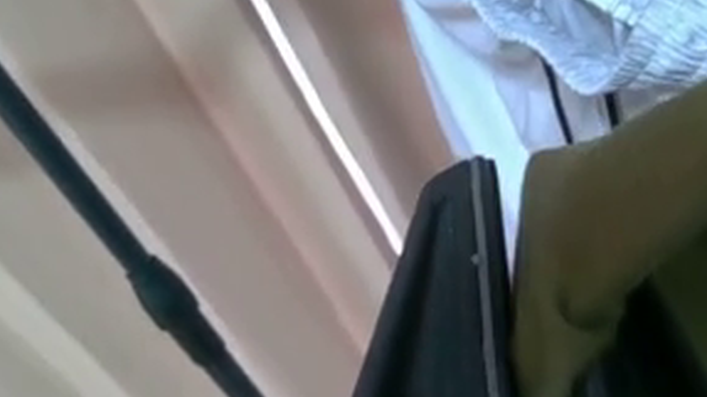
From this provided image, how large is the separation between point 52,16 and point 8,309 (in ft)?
1.27

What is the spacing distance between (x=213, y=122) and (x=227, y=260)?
19.4cm

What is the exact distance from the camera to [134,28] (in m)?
0.84

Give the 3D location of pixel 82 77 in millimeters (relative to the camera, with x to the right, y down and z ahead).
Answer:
(-276, -124, 873)

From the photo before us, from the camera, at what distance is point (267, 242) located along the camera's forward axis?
1.00m

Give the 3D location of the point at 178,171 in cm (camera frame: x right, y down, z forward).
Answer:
(-19.4, -3.0, 94.1)

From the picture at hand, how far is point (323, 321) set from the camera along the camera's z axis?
3.545 ft

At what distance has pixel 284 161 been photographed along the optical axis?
92.8 cm

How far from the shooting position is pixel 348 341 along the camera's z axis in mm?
1103

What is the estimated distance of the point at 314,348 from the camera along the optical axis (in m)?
1.11

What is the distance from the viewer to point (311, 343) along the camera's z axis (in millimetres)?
1105

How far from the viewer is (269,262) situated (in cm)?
102.0

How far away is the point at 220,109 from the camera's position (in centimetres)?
89.1

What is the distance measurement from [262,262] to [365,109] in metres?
0.26

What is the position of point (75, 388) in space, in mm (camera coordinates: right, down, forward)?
(-367, 254, 1112)
